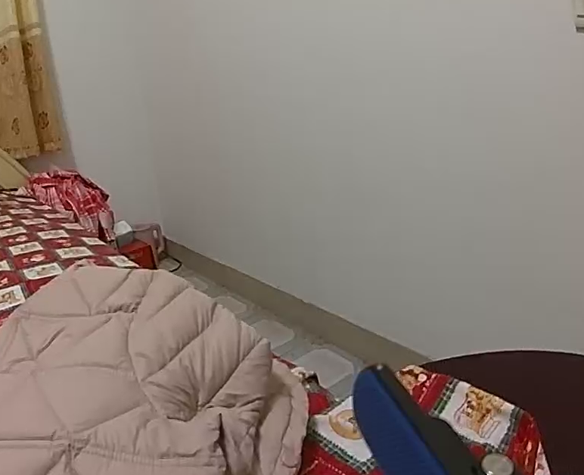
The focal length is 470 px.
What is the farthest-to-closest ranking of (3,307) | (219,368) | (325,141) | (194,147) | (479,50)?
1. (194,147)
2. (325,141)
3. (479,50)
4. (3,307)
5. (219,368)

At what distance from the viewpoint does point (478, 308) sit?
1.089 m

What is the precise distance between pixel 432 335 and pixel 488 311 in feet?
0.658

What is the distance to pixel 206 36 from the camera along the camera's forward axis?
1532 mm

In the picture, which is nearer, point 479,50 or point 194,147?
point 479,50

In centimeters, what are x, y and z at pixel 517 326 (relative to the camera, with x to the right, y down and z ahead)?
(56.4, 20.5, 101.3)

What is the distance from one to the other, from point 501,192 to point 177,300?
2.735ft

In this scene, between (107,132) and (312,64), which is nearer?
(312,64)

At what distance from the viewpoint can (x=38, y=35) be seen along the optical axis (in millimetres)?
1597

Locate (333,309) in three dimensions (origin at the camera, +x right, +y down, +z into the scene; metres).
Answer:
(0.142, 0.230, 1.489)

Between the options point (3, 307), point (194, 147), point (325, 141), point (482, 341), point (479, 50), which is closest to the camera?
point (3, 307)

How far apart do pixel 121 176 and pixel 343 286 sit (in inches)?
48.29

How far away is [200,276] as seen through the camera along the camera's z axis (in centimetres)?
204.4

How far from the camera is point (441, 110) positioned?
39.65 inches

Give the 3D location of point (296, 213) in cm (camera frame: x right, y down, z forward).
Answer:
(1.4, -7.7, 148.6)

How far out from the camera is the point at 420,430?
9.0cm

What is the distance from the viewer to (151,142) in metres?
2.080

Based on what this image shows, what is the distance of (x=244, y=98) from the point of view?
1495 millimetres

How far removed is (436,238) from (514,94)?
1.338 feet

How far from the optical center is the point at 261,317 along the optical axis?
1702 millimetres

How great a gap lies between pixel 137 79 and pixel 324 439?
2.012m

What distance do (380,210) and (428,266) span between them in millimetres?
200

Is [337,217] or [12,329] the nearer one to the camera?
[12,329]
